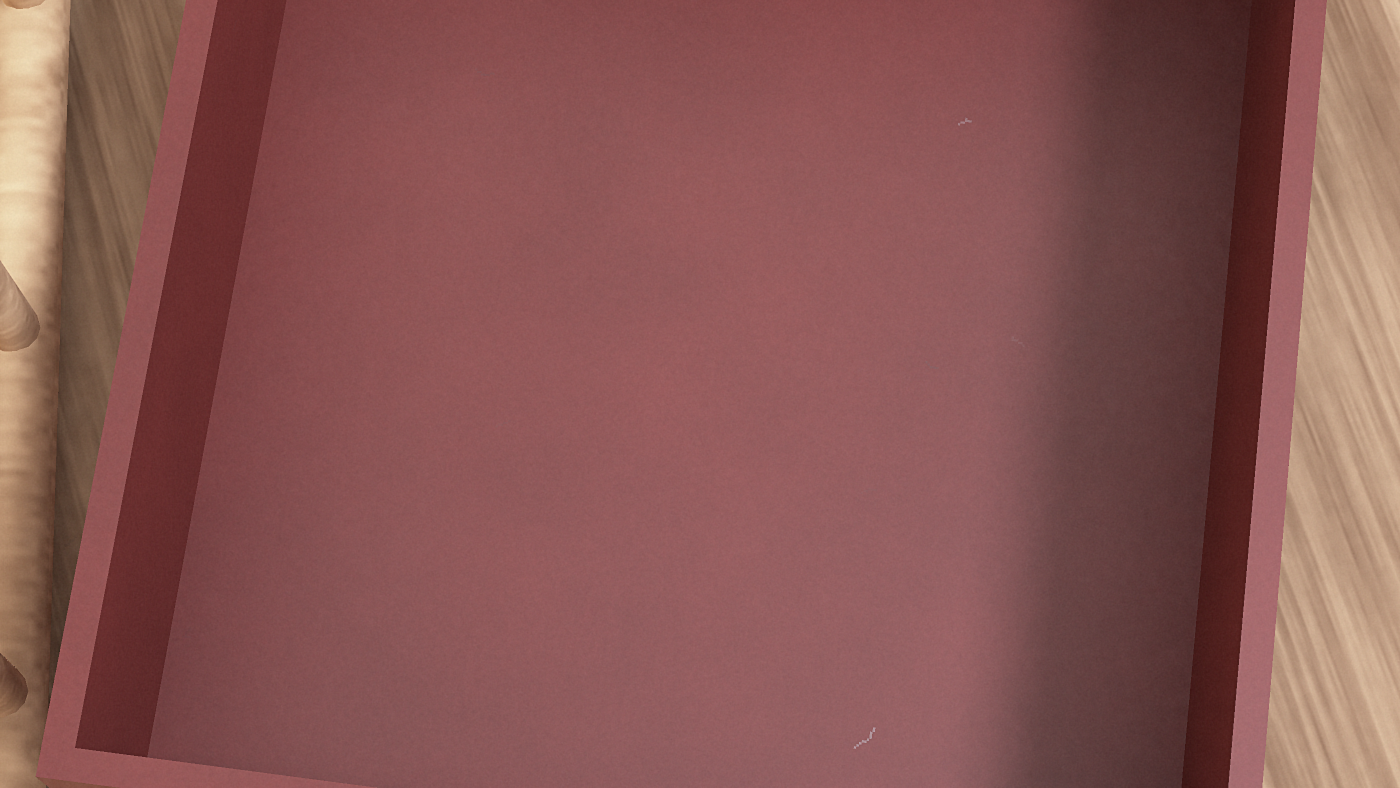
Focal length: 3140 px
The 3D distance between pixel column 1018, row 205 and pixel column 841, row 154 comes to 26 millimeters.
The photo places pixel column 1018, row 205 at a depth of 441 millimeters.
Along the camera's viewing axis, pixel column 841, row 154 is 443 millimeters out.
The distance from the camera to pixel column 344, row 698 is 421 millimeters.
